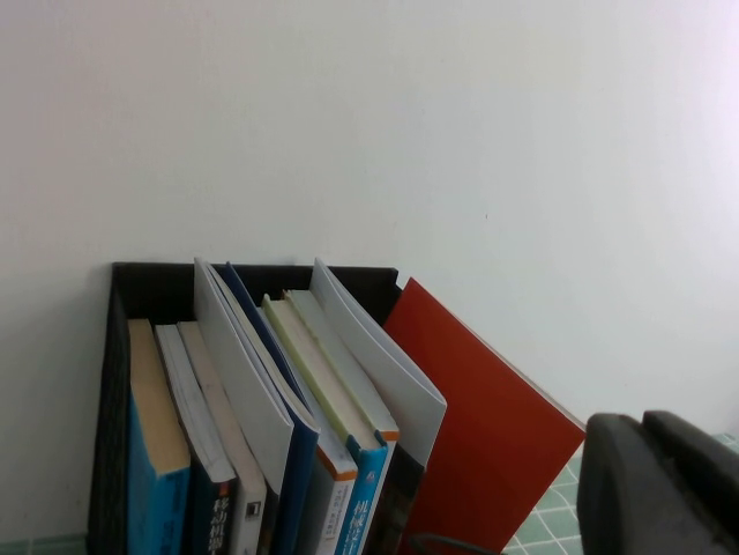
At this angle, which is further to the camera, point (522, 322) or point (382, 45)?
point (522, 322)

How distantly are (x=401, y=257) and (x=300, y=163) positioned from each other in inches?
5.29

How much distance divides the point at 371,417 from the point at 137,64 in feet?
0.90

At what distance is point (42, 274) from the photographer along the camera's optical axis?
0.50 m

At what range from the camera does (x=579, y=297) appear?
740mm

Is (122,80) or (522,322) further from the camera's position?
(522,322)

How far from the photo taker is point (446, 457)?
52.2cm

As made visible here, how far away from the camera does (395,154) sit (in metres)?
0.57

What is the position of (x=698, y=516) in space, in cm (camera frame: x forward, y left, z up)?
(8.2, -3.8, -2.7)

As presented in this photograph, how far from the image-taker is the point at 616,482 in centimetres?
9.4

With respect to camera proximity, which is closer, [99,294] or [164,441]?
[164,441]

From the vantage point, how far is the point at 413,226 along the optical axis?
1.994 feet

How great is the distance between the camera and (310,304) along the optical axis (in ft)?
1.77

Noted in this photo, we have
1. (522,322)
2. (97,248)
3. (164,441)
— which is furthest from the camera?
(522,322)

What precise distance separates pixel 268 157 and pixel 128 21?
0.427 ft

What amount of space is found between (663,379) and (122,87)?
711mm

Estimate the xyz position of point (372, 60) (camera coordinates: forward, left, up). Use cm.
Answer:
(52.0, 0.0, 16.5)

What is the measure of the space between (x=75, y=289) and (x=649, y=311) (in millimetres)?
600

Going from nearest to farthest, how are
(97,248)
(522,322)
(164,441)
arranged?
(164,441) < (97,248) < (522,322)

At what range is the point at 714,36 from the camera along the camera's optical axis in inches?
25.37

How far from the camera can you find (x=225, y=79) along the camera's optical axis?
0.48 m

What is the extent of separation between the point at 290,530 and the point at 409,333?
0.732ft

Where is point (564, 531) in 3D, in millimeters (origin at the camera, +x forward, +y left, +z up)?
(793, -215, -277)
